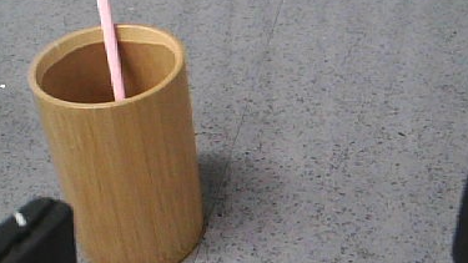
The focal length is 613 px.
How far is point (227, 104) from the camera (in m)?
0.506
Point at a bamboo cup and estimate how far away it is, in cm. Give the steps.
Pixel: (123, 151)
Edges: (53, 160), (194, 143)
Size in the image = sqrt((194 - 53)^2 + (160 - 143)^2) = 142 px
True size ≈ 7.7 cm
Depth = focal length * true size / size in the image = 613 * 7.7 / 142 = 33.2 cm
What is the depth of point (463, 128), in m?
0.467
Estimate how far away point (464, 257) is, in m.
0.110
